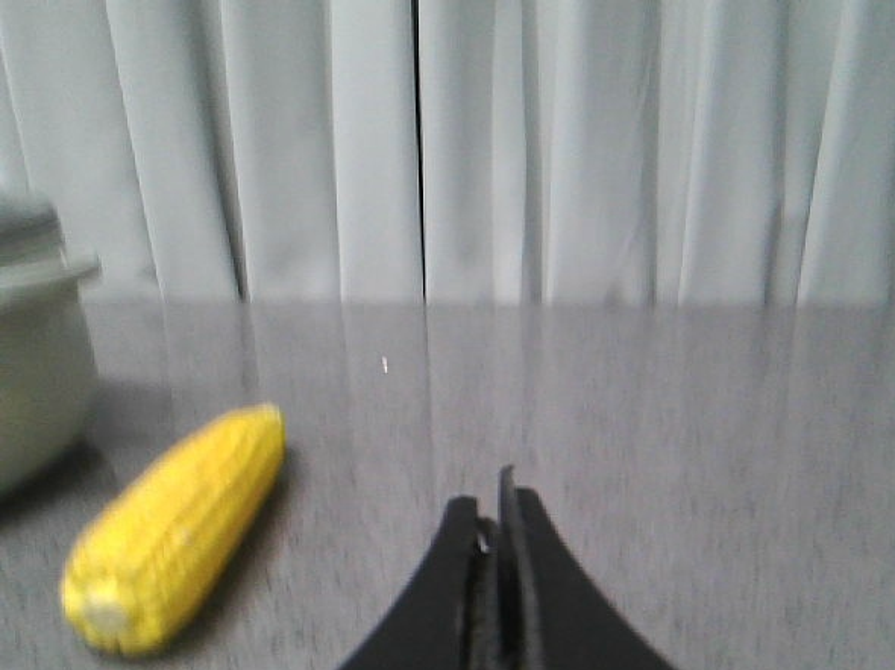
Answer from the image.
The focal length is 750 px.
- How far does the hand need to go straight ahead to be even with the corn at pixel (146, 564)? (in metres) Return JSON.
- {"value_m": 0.136}
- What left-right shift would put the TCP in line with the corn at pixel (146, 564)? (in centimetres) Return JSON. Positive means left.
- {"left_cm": 12.9}
